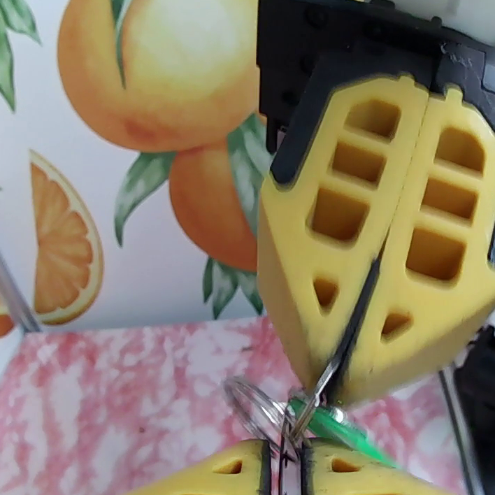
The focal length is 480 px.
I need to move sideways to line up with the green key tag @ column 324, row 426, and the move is 13 mm to the right.
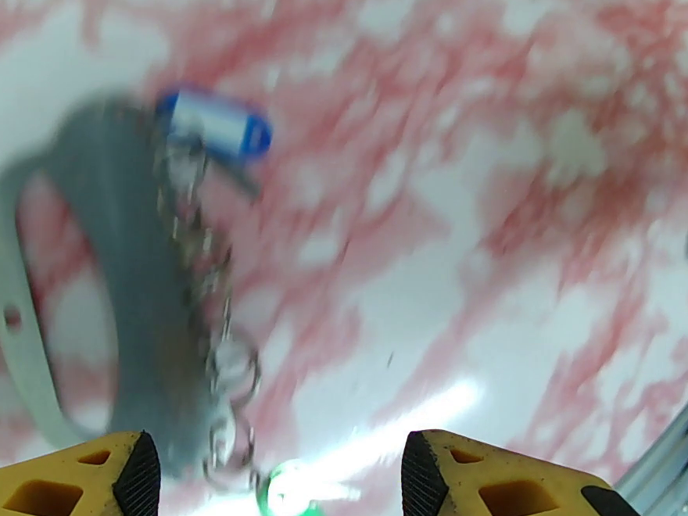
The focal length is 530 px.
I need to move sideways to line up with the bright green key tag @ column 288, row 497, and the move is 11 mm to the right.
